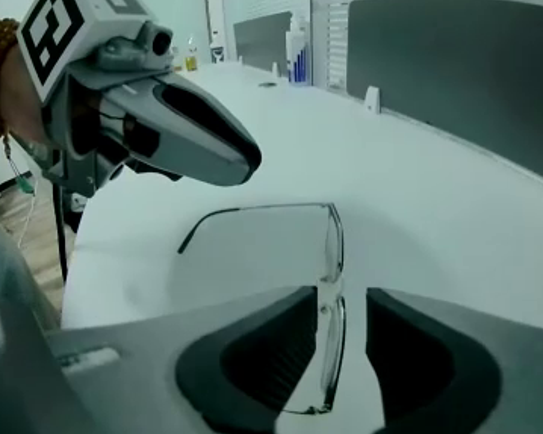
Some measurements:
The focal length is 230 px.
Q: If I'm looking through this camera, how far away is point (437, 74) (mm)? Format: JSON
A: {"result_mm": 265}
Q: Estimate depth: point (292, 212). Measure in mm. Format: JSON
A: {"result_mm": 254}
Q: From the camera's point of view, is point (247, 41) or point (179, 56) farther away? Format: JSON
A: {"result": "point (179, 56)"}
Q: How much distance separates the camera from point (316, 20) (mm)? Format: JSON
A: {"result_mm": 516}
